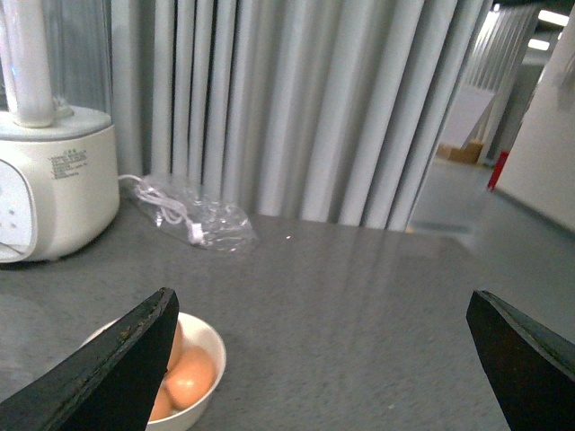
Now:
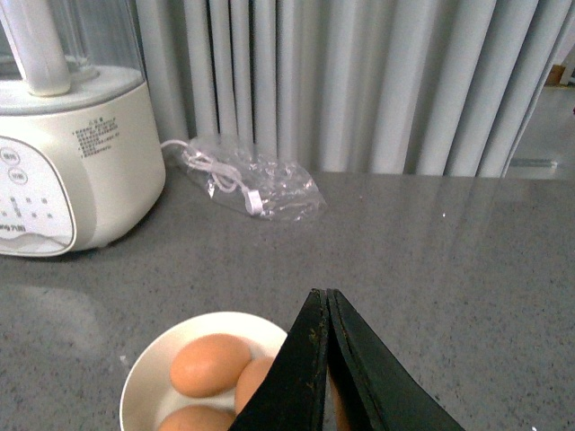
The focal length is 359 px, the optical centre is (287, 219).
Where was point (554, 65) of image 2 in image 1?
[439, 149]
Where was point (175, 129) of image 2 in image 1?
[132, 166]
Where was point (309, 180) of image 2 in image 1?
[245, 219]
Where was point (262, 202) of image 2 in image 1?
[203, 233]
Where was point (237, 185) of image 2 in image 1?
[182, 218]
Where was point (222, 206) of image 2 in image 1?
[167, 235]
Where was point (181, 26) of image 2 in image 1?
[149, 82]
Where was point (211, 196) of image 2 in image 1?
[158, 226]
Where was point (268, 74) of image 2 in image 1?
[218, 129]
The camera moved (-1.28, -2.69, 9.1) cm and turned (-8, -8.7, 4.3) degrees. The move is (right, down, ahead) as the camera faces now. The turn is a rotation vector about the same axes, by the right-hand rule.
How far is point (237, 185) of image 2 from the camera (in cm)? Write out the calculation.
In image 1: (182, 218)
Lens distortion: small
Without the rotation = (182, 218) rotated by (8, 8.7, -4.3) degrees = (237, 174)
Disparity in y = 174 − 185 = -11 px
Pixels from centre = 174 − 219 = -45 px
Depth = (focal length × move down − pixels from centre × move ahead) ÷ disparity = (359 × (-2.69) − (-45) × 9.1) ÷ (-11) = (-965.71 − (-409.5)) ÷ (-11) = -556.21 ÷ (-11) = 50.6 cm
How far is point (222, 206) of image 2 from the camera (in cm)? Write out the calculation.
In image 1: (167, 235)
Lens distortion: small
Without the rotation = (167, 235) rotated by (8, 8.7, -4.3) degrees = (225, 192)
Disparity in y = 192 − 206 = -14 px
Pixels from centre = 192 − 219 = -27 px
Depth = (focal length × move down − pixels from centre × move ahead) ÷ disparity = (359 × (-2.69) − (-27) × 9.1) ÷ (-14) = (-965.71 − (-245.7)) ÷ (-14) = -720.01 ÷ (-14) = 51.4 cm
